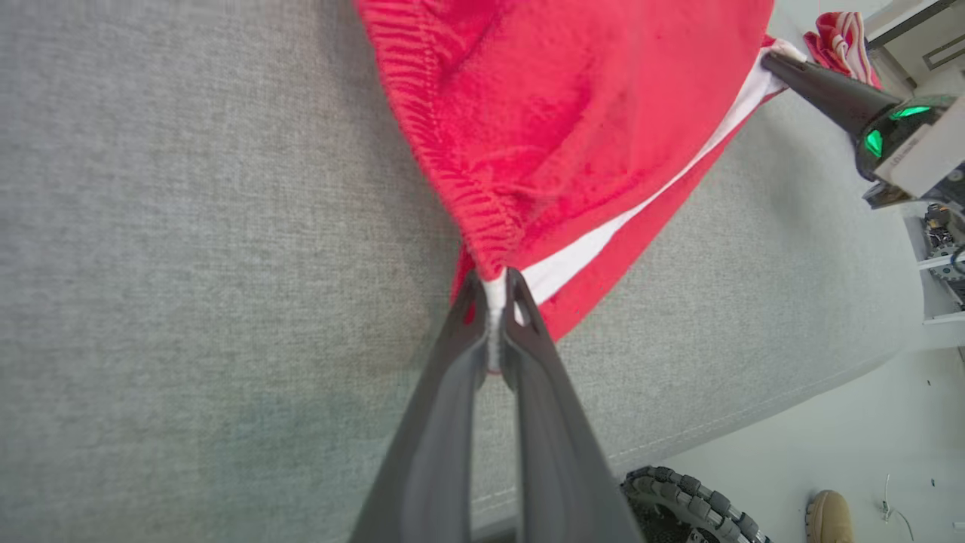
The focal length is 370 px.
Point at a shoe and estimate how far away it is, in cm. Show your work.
Pixel: (829, 515)
Edge pixels: (806, 516), (850, 516)
Span in pixels = 850 − 806 = 44 px
Actual span ≈ 8.1 cm
Depth = focal length × actual span / span in pixels = 370 × 8.1 / 44 = 68.1 cm
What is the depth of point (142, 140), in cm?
8.9
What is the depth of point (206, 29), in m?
0.10
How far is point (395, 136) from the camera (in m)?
0.12
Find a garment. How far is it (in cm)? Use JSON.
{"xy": [571, 102], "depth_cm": 14.4}
